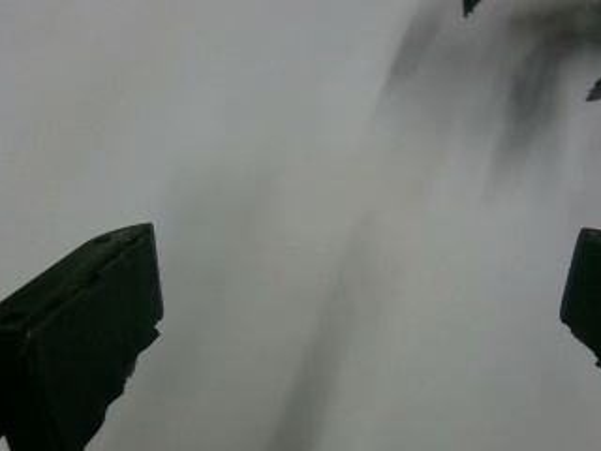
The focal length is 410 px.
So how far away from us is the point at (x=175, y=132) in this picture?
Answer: 267mm
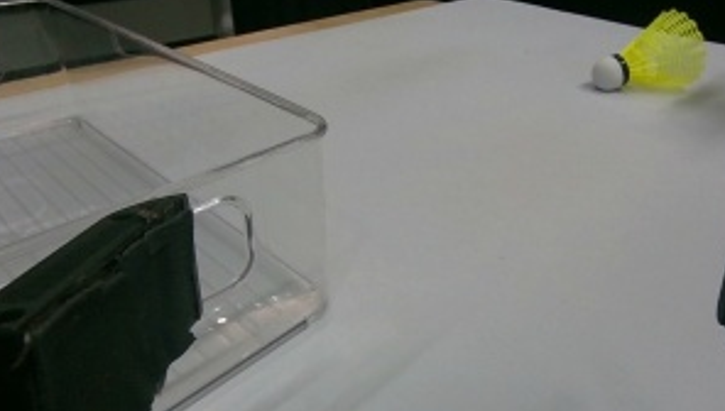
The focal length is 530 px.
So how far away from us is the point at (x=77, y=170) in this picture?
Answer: 303mm
